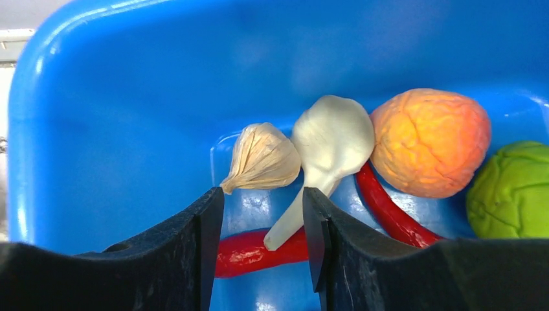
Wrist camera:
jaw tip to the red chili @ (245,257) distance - 2.3 inches.
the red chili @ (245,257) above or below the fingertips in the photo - Below.
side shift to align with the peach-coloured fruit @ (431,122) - Right 3.4 inches.
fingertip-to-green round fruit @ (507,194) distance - 5.0 inches.
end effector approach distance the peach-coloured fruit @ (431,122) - 0.9 inches.
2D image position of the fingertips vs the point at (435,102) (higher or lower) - Lower.
